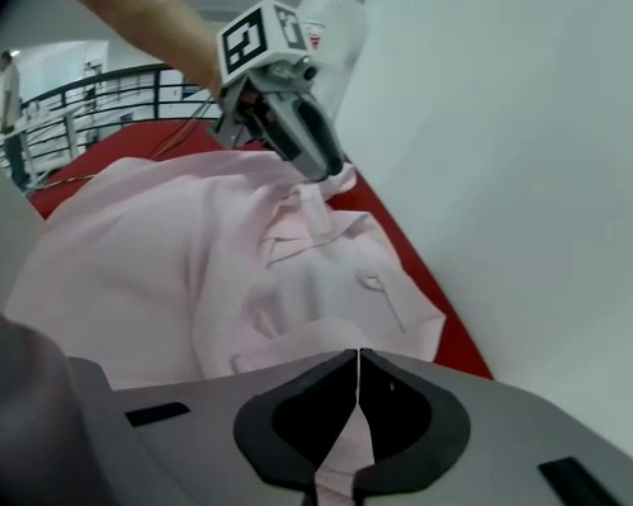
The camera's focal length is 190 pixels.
Give me the depth of the point at (231, 242). I need it in inches. Digits only.
Answer: 8.2
Give me the range from the camera to the point at (207, 226). I need it in inches. Digits only.
Answer: 8.4
Work out how far the point at (319, 174) is from the camera's viewpoint. I need it in inches. Digits only.
Answer: 7.5
Distance of the point at (199, 343) relative to the point at (180, 260) in inches? Digits only.
Answer: 3.5
How far are the point at (509, 363) and the point at (319, 174) from each other in inches? Digits only.
Answer: 12.1
